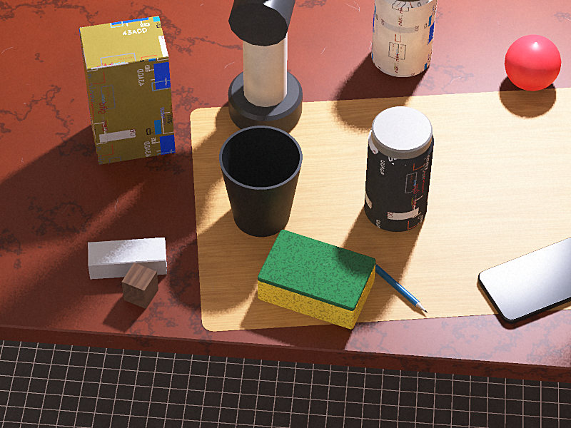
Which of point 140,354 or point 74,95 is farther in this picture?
point 140,354

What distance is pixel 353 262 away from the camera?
187.5 cm

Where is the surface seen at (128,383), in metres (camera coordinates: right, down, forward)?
(-0.239, 0.258, 2.649)

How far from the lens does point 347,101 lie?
2073 mm

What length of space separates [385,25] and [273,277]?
0.360 metres

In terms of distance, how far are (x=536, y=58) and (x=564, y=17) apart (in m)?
0.152

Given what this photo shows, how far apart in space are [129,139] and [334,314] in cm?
32.7

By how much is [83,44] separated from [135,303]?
0.289 meters

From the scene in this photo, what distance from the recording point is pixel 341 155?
202.2 centimetres

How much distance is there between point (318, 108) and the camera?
2066 mm

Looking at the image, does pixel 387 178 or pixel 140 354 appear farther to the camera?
pixel 140 354

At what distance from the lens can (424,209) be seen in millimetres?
1940

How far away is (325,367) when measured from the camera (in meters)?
2.668

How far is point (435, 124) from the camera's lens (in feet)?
6.729

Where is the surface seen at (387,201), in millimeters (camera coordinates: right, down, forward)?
(111, -14, 1906)

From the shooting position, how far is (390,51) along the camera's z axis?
206.1cm
